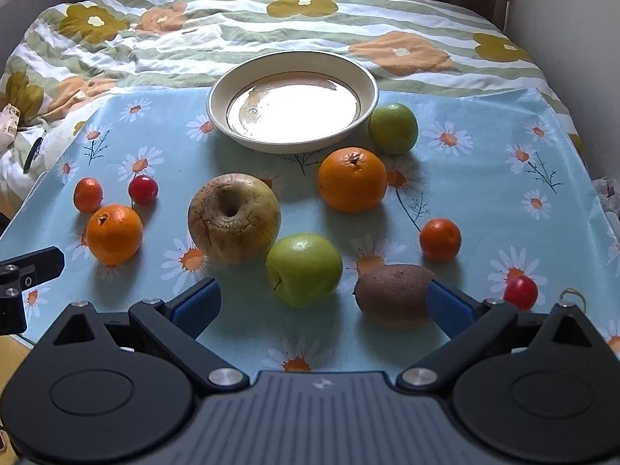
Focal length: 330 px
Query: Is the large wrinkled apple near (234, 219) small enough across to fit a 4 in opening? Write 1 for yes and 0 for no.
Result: 1
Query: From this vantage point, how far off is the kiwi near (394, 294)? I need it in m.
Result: 0.220 m
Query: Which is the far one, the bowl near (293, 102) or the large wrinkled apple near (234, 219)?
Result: the bowl
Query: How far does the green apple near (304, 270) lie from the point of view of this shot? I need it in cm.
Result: 22.0 cm
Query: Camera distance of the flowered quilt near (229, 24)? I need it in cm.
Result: 97.3 cm
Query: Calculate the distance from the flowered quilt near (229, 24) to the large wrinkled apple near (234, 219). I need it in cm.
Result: 99.4 cm
